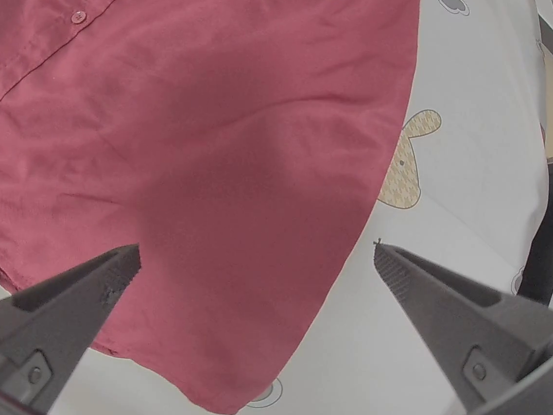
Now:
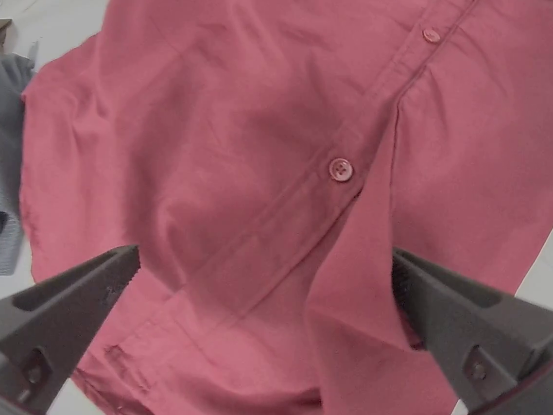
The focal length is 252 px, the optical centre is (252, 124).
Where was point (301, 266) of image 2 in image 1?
[39, 68]
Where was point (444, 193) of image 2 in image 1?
[138, 18]
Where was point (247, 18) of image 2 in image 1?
out of view
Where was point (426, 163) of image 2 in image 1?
[131, 3]
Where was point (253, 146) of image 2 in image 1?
[36, 13]
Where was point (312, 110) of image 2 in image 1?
out of view
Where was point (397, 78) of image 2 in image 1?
out of view
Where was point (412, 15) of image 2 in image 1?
out of view
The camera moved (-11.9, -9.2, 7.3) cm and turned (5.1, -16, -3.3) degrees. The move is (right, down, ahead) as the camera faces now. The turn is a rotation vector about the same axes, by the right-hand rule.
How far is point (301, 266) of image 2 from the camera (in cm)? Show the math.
Match in image 1: (39, 68)
Lens distortion: too large to triangulate
Depth: about 10.0 cm
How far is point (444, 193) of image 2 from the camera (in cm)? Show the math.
Match in image 1: (138, 18)
Lens distortion: too large to triangulate
Depth: about 10.0 cm
